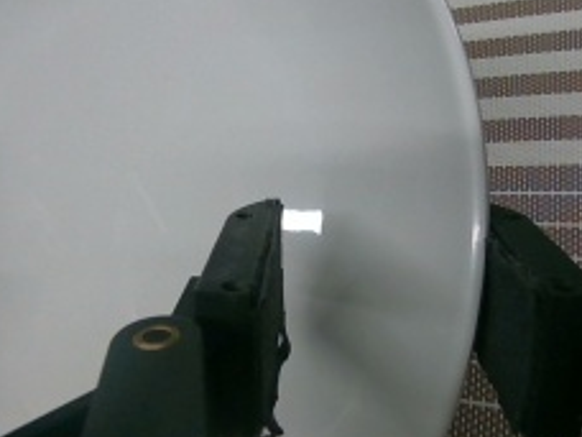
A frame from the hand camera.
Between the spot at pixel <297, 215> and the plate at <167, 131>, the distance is 5.2 centimetres.
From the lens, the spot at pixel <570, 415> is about 7.1 centimetres away.
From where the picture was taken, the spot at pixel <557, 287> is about 6.8 centimetres away.
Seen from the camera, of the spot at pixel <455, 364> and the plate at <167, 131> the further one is the plate at <167, 131>.
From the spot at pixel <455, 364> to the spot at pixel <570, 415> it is 1.7 centimetres.
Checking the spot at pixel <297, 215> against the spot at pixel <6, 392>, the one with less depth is the spot at pixel <297, 215>.
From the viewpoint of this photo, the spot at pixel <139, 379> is 6.2 centimetres away.
